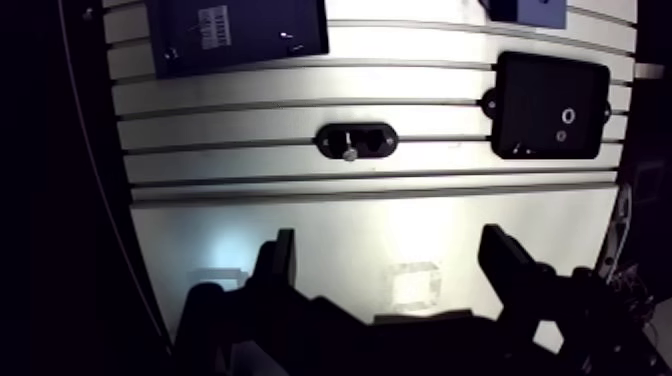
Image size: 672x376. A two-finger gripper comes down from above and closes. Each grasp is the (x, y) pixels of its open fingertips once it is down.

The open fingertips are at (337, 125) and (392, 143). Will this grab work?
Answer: No

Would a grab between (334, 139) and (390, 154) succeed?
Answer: Yes

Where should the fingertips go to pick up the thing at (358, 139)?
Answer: [[356, 128], [356, 167]]

